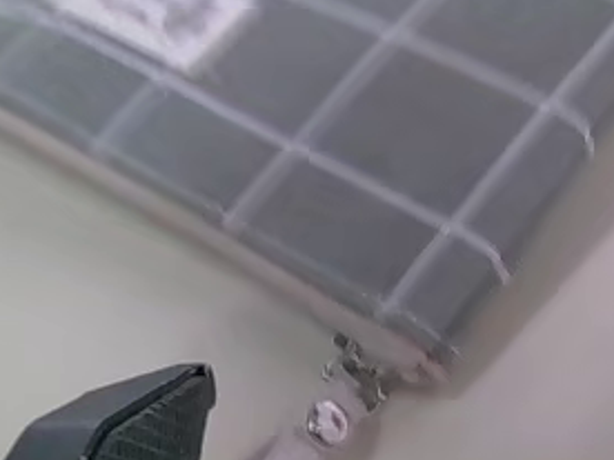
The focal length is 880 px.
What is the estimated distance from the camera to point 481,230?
15.5 cm

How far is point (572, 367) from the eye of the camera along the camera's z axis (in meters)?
0.153

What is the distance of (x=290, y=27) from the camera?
21.1 centimetres

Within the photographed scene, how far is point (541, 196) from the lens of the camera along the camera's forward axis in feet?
0.529

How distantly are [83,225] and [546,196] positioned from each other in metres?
0.104

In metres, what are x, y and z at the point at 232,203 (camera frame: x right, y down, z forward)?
(-0.014, -0.005, 0.174)

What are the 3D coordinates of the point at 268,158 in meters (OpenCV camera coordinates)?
(-0.007, -0.014, 0.181)

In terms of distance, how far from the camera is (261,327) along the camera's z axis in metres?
0.172

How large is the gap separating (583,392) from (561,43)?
7.8 cm

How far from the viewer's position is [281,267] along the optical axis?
0.527ft

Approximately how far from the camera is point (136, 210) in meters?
0.205

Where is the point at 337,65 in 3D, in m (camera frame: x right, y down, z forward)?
(0.007, -0.035, 0.197)

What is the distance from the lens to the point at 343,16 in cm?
20.9

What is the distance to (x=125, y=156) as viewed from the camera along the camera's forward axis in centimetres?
19.2

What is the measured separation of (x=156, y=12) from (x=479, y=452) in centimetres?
13.8

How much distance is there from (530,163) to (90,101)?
0.329ft

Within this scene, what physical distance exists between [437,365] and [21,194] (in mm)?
116
